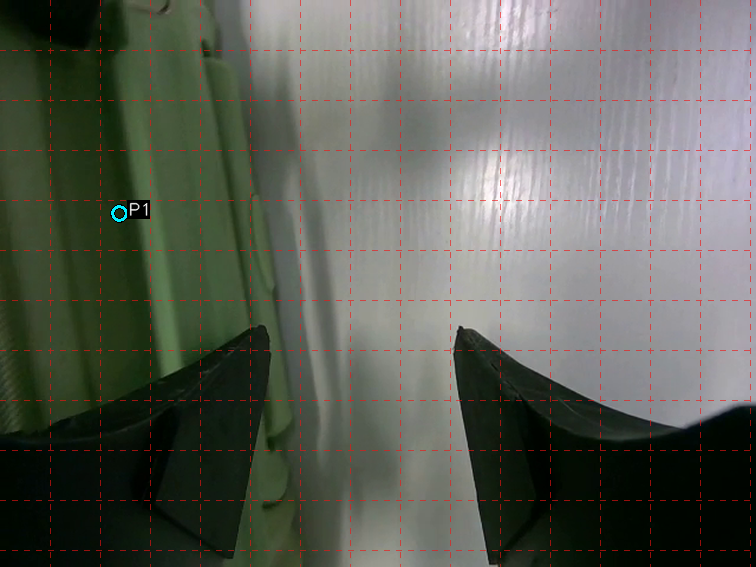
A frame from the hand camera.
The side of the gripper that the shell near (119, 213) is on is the left.
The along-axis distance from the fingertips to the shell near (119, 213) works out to 2.5 cm.
